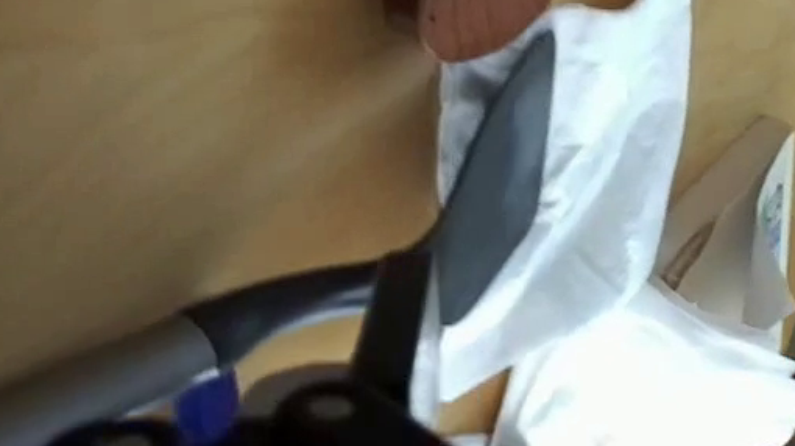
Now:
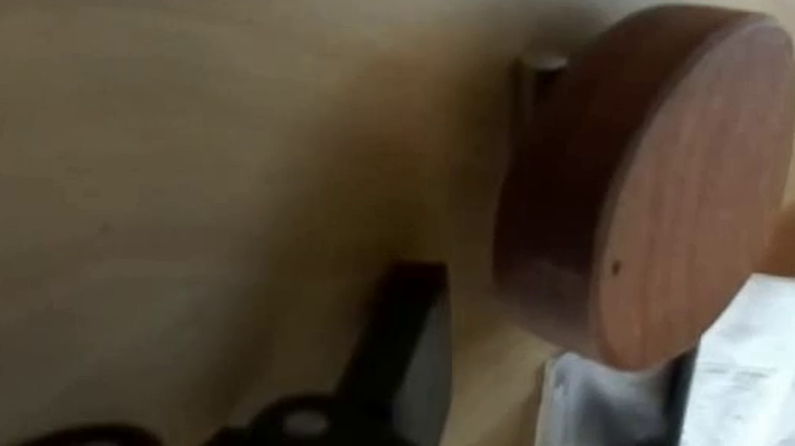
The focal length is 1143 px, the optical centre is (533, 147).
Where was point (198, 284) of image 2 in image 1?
[246, 30]
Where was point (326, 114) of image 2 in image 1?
out of view
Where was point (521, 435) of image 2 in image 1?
[428, 95]
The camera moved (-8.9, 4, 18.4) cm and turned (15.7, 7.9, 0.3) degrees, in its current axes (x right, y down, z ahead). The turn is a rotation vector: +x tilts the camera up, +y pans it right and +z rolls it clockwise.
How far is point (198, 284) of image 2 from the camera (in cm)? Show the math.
Same point in image 1: (246, 30)
Lens distortion: small
Corrected for the turn = (246, 30) rotated by (-15.7, -7.9, -0.3) degrees = (67, 350)
Disparity in x = 67 - 198 = -131 px
Pixels from centre = 67 - 533 = -466 px
Depth = (focal length * move right - pixels from centre * move ahead) / disparity = (1143 * (-8.9) - (-466) * 18.4) / (-131) = (-10172.7 - (-8574.4)) / (-131) = -1598.3 / (-131) = 12.2 cm
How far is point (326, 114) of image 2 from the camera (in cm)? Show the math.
Same point in image 1: out of view, so can't triangulate
Estimated depth ~ 13.8 cm
